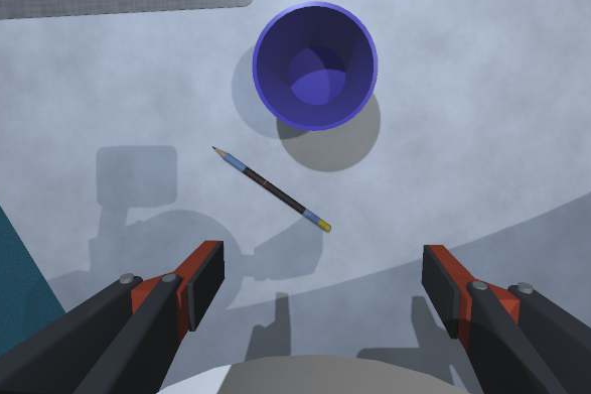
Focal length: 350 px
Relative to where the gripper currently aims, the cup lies 0.3 inches left and 4.2 inches up.
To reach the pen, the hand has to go left.
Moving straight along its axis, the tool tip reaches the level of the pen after 7.3 inches.
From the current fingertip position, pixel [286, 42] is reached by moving 1.2 inches left, 4.7 inches up and 5.6 inches forward.
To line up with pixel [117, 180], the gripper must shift left.
